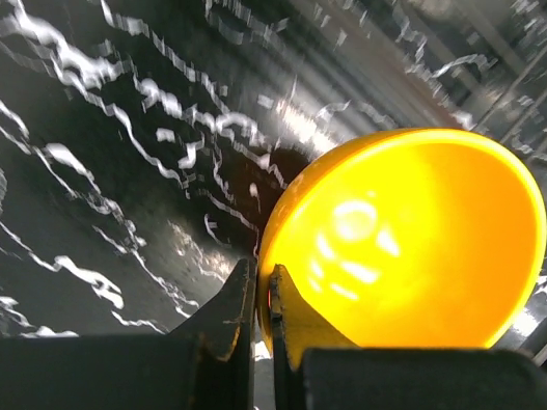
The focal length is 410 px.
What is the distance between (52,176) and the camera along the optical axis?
258mm

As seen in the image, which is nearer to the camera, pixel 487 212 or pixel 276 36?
pixel 487 212

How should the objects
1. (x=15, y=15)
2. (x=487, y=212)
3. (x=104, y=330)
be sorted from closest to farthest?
(x=487, y=212), (x=15, y=15), (x=104, y=330)

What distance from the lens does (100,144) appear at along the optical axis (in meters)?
0.260

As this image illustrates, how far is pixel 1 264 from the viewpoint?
262 millimetres

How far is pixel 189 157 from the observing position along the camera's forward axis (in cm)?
26.9

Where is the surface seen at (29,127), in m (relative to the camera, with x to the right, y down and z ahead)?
(-0.153, -0.049, 0.252)

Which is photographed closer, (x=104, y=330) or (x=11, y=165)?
(x=11, y=165)

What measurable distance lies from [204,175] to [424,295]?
0.157 meters

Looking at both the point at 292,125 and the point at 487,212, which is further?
the point at 292,125

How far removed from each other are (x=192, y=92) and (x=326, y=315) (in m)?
0.207

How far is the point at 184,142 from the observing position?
0.876ft

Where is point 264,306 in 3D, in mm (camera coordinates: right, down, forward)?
(-3, 33, 129)

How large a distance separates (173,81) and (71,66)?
62mm

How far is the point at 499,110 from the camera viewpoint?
0.971ft

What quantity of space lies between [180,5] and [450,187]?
7.68 inches

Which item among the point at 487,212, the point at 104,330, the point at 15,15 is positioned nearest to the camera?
the point at 487,212

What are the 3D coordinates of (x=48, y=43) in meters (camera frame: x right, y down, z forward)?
(-0.137, -0.098, 0.246)

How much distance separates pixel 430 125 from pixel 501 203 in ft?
0.486

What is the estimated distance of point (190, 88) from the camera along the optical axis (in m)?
0.262

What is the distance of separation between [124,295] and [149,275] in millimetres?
23

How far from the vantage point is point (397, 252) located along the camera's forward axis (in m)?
0.188

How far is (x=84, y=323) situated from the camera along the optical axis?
277 millimetres
